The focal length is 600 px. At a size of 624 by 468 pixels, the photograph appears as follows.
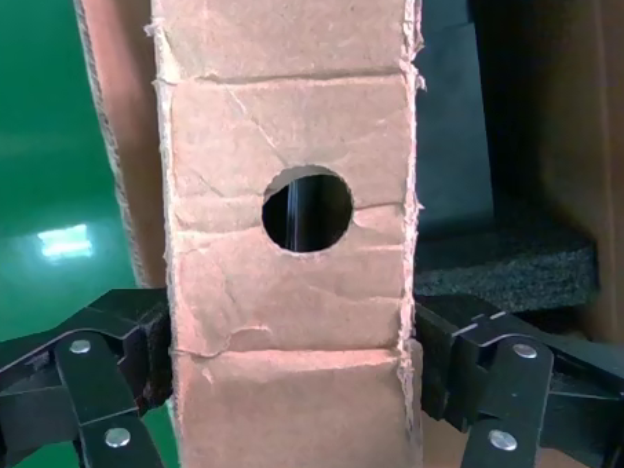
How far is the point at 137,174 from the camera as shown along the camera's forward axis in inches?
12.07

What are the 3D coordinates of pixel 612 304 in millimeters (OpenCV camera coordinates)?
(202, 49, 435)

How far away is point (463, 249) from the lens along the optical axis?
48.6 centimetres

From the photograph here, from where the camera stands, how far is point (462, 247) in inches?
19.32

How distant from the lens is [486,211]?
52.3cm

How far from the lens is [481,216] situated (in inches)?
20.62

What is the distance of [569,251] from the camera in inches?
17.40

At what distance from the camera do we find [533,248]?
458 mm

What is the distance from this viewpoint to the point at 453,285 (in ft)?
1.468

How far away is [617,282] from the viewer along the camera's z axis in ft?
1.388
